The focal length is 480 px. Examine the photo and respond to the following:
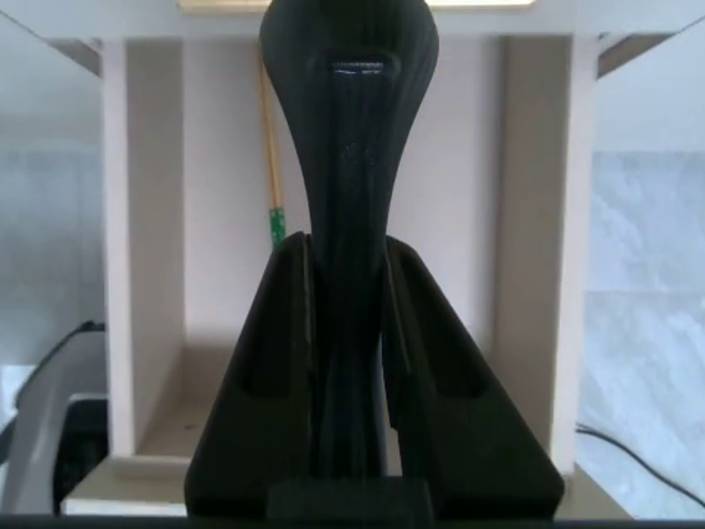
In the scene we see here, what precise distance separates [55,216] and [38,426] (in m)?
0.398

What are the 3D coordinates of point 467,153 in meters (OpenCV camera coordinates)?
(0.106, -0.104, 0.459)

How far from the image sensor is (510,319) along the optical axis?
0.444m

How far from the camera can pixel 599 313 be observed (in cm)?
85.1

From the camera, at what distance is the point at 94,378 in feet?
1.996

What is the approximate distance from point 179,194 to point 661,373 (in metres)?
0.851

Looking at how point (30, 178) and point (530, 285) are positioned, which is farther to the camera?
point (30, 178)

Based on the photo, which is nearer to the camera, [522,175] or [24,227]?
[522,175]

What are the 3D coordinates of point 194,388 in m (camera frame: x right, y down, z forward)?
(-0.167, 0.131, 0.490)

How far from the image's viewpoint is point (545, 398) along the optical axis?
1.204 ft

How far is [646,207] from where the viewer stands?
83.0 centimetres

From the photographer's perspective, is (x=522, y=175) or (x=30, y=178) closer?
(x=522, y=175)

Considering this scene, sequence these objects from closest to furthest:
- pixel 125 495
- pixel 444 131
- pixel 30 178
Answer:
pixel 125 495, pixel 444 131, pixel 30 178

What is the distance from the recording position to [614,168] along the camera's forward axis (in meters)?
0.824

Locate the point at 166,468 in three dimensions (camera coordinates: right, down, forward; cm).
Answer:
(-14.3, 15.6, 35.5)

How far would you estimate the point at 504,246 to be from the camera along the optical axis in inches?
17.98

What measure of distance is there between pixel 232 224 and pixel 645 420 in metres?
0.814

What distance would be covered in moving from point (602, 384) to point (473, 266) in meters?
0.542

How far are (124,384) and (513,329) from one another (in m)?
0.333

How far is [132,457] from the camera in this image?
36.4cm

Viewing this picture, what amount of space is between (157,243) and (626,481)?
915 millimetres

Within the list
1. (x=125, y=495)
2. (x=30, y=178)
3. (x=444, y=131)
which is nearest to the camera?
(x=125, y=495)

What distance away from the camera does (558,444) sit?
35.3cm
